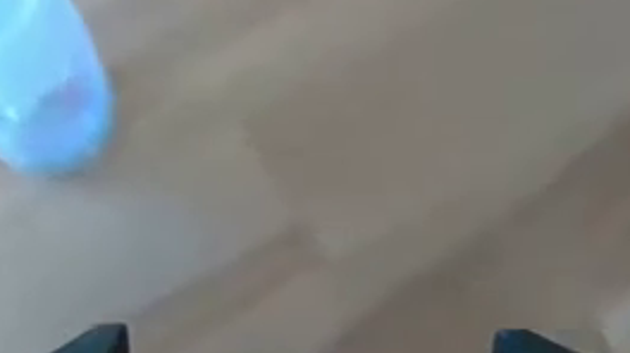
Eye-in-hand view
In this image, the depth of the spot at pixel (168, 115) is roughly 20.0 centimeters.
The image puts the spot at pixel (223, 149) at a depth of 19.9 centimeters.
The spot at pixel (51, 199) has a depth from the camera of 19.1 centimeters.
The spot at pixel (242, 256) has a depth from the camera of 19.2 centimeters.
The 3D distance between the spot at pixel (99, 246) and the spot at pixel (168, 115) comes to 3.8 centimeters.
